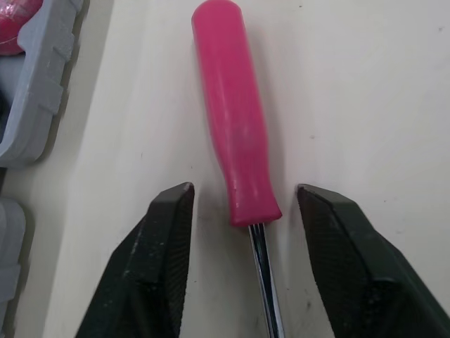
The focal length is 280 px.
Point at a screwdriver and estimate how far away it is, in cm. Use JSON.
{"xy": [236, 126], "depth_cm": 9.5}
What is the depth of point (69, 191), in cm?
11.8
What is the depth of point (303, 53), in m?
0.116
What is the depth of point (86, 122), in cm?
12.3
